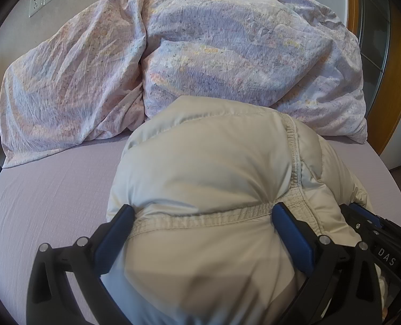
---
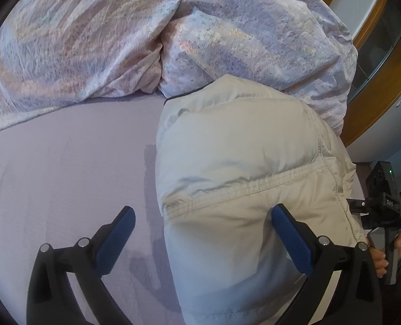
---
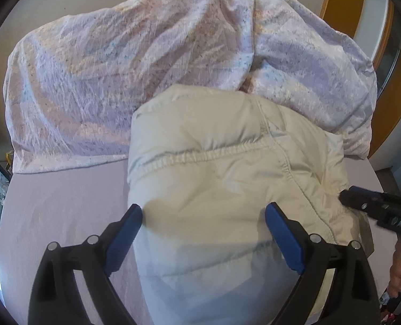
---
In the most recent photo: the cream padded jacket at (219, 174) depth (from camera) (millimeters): 127
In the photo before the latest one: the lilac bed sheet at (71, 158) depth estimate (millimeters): 172
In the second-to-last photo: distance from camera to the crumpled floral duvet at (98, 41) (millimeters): 170
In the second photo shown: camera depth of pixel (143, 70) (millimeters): 232
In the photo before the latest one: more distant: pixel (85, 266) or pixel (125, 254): pixel (125, 254)
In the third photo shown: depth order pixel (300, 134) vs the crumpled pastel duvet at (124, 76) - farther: crumpled pastel duvet at (124, 76)
